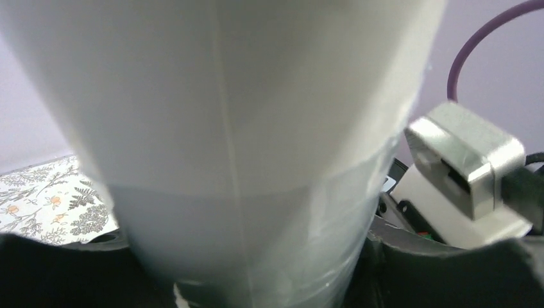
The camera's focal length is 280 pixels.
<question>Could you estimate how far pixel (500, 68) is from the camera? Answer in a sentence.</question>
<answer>The range from the camera to pixel (500, 68) is 522 millimetres.</answer>
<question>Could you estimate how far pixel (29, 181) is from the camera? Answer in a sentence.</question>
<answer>The range from the camera to pixel (29, 181) is 504 millimetres.</answer>
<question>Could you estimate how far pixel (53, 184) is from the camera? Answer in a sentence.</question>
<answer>The range from the camera to pixel (53, 184) is 505 millimetres.</answer>
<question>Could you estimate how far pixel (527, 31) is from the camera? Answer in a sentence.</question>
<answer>The range from the camera to pixel (527, 31) is 479 millimetres.</answer>
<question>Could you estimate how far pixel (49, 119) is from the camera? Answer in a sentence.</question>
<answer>The range from the camera to pixel (49, 119) is 523 millimetres.</answer>
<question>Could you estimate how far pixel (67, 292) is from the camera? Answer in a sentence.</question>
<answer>The range from the camera to pixel (67, 292) is 57 millimetres.</answer>
